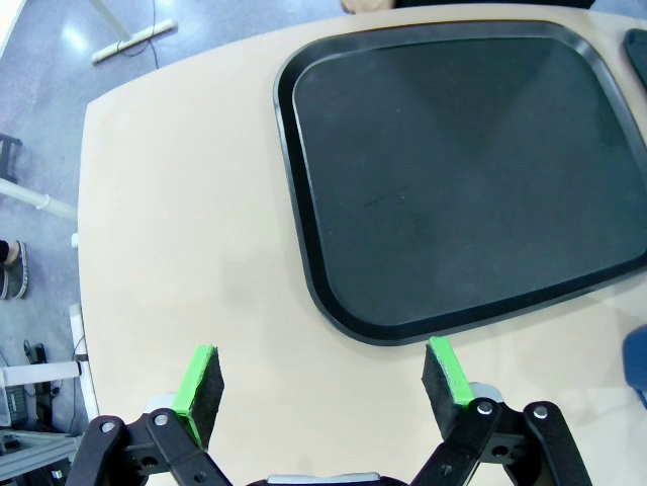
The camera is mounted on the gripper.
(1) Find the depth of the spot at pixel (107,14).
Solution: Roughly 120.9cm.
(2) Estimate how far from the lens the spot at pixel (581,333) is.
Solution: Approximately 23.9cm.
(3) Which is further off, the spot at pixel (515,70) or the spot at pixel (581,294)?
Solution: The spot at pixel (515,70) is more distant.
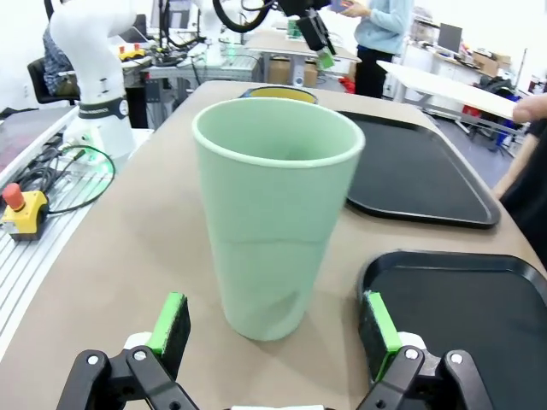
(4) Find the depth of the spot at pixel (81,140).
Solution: Roughly 62.2cm.
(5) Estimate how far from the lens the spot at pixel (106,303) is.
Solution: Approximately 24.1cm.
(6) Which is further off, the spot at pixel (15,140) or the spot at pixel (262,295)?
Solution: The spot at pixel (15,140) is more distant.
